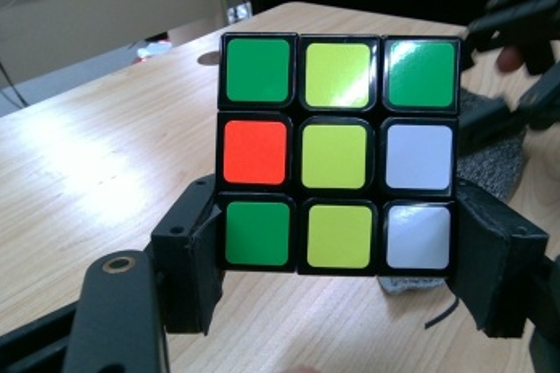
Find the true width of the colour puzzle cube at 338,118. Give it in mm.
58 mm
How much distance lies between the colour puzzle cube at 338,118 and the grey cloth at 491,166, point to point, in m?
0.205 m
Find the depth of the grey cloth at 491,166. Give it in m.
0.245 m
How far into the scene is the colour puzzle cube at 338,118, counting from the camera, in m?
0.086 m
